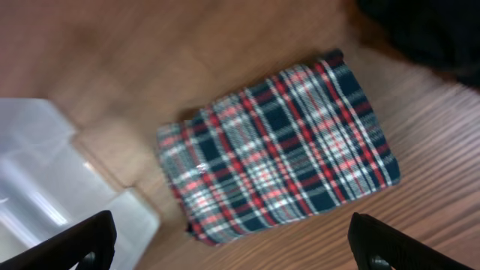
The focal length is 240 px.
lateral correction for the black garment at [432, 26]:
right: 0.17 metres
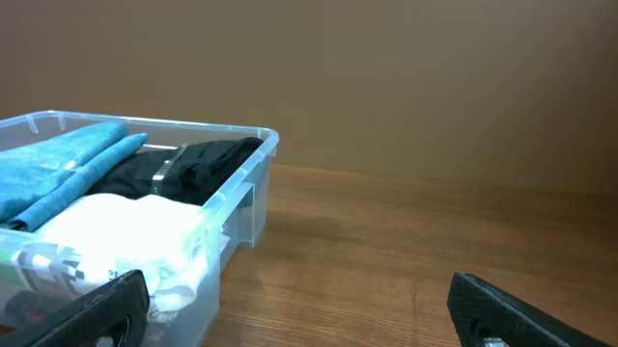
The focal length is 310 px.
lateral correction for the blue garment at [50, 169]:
left: 0.28 metres
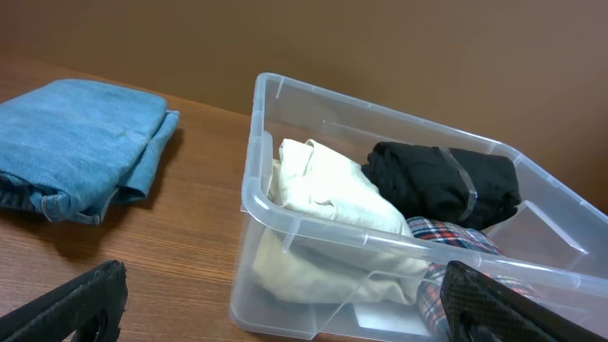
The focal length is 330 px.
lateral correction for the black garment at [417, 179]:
right: 0.14 metres
